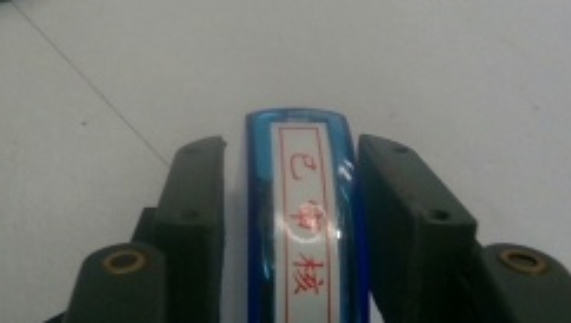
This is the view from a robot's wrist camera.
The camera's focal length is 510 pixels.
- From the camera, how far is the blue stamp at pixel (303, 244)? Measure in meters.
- Approximately 0.083 meters.
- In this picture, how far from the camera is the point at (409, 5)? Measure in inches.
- That's 6.9 inches.
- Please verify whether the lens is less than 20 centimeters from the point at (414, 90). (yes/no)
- Yes.
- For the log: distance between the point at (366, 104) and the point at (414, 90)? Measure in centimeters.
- Straight line: 1.6 centimeters.
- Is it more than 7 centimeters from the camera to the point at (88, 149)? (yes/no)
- Yes.
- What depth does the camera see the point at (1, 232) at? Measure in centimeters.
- 13.5 centimeters.
